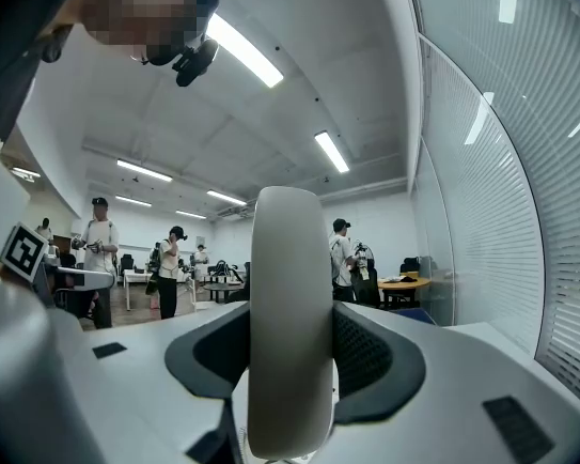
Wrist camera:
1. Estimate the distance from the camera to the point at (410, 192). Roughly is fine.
289 centimeters
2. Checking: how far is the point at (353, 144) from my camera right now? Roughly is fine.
319 centimeters
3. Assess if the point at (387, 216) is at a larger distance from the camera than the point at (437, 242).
Yep
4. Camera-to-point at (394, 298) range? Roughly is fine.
211 centimeters
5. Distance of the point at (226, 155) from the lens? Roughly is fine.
360 centimeters
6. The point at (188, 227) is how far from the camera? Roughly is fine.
600 centimeters
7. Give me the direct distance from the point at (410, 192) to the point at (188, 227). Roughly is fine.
741 centimeters
